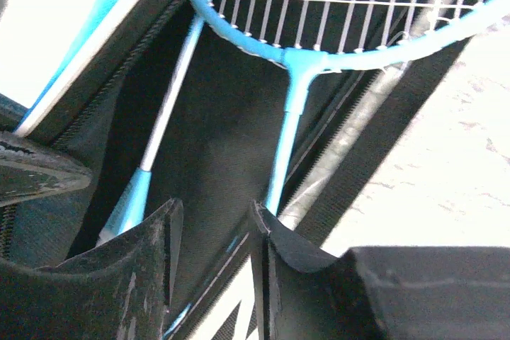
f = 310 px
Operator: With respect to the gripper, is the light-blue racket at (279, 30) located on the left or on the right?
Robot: Right
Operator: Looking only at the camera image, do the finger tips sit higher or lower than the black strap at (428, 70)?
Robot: Lower
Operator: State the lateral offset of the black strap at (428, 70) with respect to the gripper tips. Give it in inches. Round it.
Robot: Right 5in
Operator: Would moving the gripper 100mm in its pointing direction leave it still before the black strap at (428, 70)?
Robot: No
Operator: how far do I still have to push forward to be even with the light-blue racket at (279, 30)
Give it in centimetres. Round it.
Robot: ~10cm
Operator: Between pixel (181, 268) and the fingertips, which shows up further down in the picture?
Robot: Pixel (181, 268)
